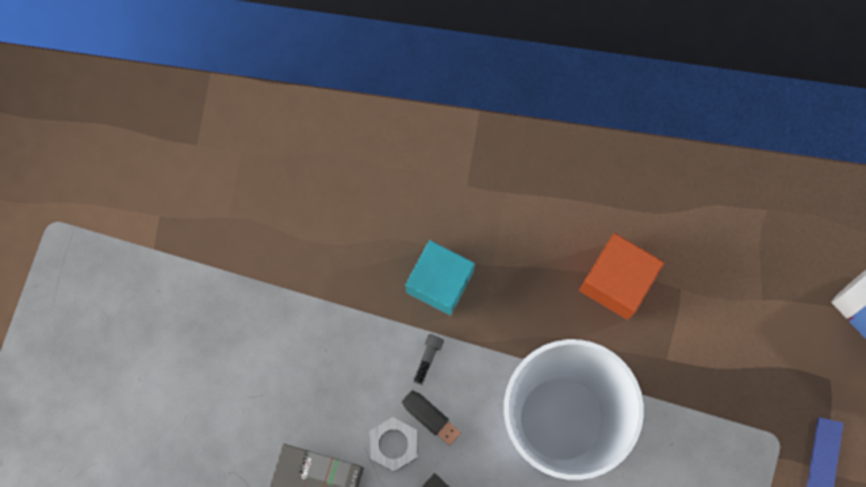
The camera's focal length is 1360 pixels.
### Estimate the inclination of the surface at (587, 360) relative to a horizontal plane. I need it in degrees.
81

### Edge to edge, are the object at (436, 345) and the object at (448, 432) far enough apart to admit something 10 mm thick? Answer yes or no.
no

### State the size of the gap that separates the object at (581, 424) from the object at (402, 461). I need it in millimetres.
67

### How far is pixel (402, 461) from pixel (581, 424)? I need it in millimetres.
127

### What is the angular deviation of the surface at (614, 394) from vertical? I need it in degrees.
9

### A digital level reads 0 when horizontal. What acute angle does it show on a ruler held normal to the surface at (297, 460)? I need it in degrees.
90

